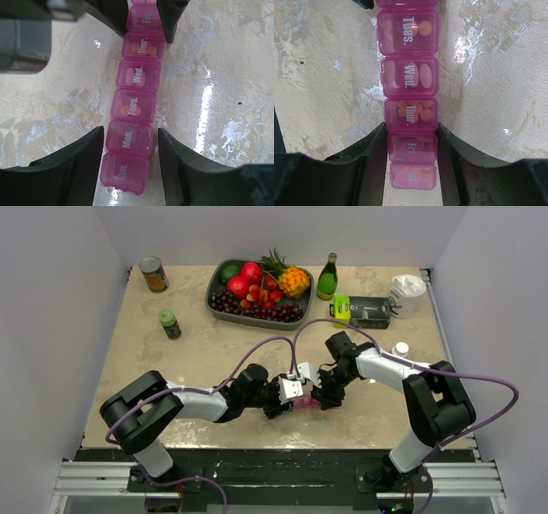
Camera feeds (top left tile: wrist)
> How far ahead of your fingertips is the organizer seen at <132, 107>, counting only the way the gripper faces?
1.3 cm
